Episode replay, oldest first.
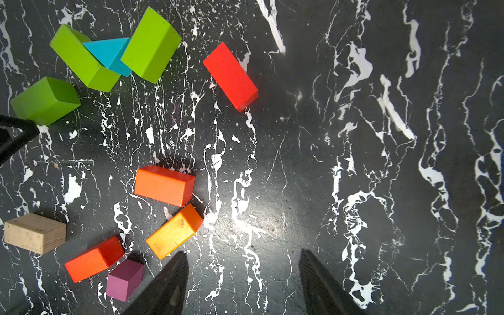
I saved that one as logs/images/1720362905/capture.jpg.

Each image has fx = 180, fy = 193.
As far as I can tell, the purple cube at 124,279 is 226 mm from the camera.
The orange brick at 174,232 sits 208 mm from the camera.
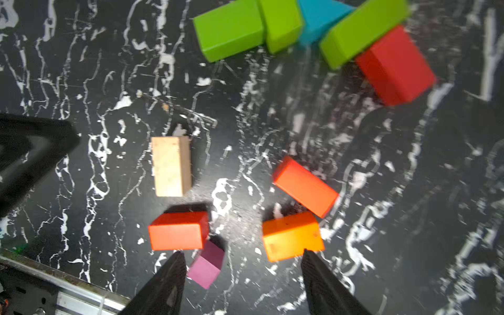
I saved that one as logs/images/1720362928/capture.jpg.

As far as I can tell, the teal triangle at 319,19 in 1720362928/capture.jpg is 154 mm from the camera.
